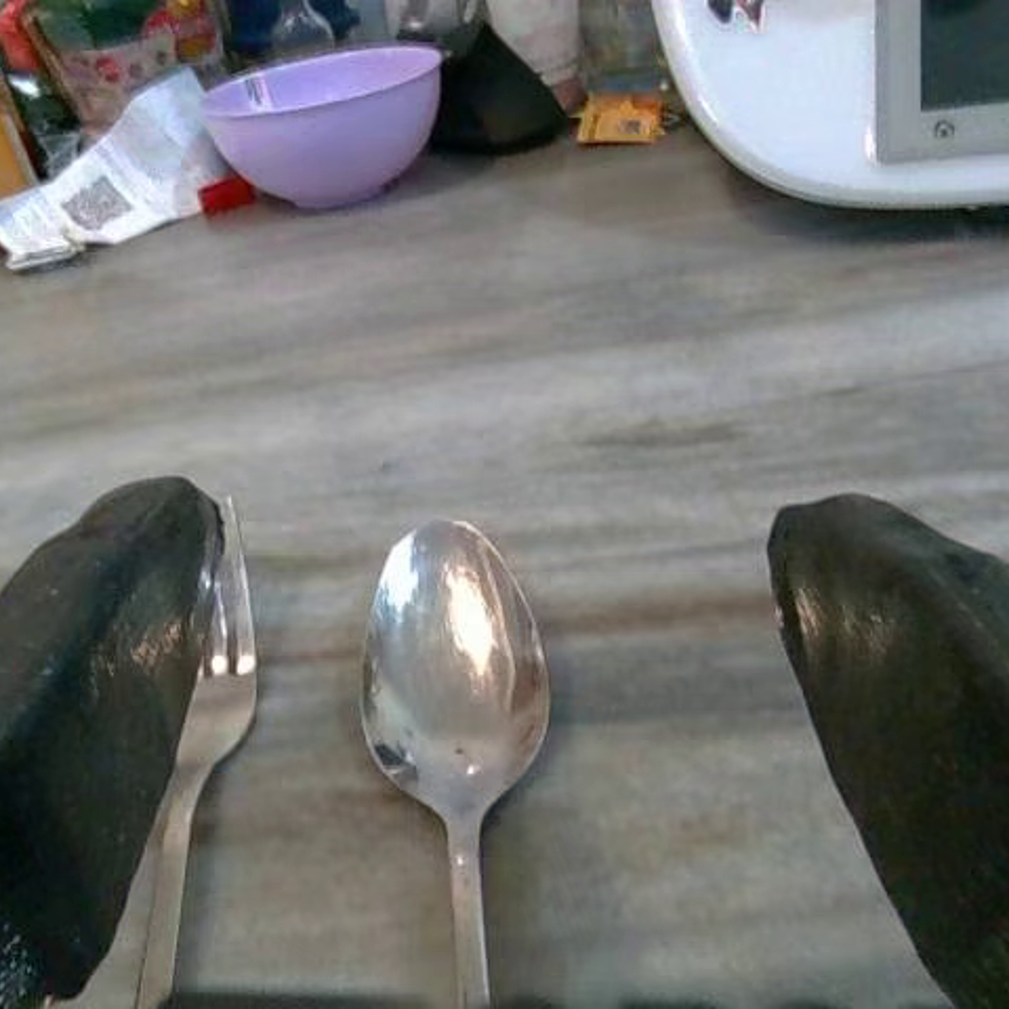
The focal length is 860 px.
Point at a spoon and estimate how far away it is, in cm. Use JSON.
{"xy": [457, 669], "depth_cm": 17.2}
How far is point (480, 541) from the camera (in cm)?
19.6
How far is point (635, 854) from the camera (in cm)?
15.1
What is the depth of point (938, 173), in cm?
30.7
